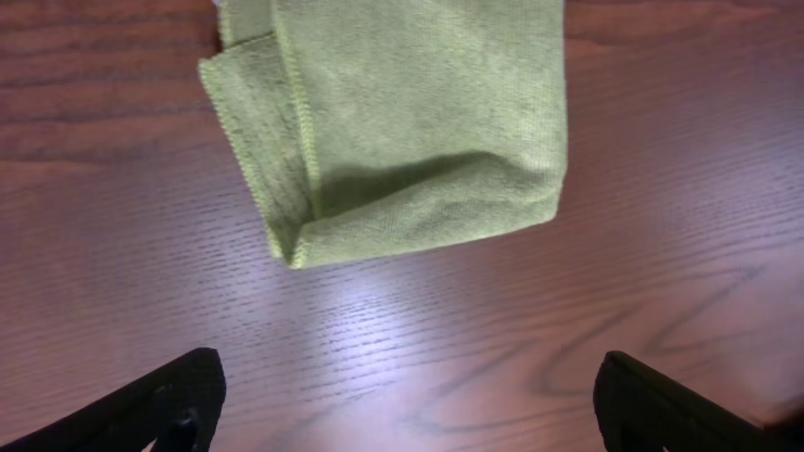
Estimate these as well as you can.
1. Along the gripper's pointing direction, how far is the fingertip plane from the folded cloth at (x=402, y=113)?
~12.3cm
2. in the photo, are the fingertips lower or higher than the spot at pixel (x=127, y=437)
higher
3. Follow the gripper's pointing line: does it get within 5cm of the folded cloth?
yes
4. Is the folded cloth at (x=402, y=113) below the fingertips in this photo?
no
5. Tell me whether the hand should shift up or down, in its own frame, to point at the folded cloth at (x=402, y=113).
up
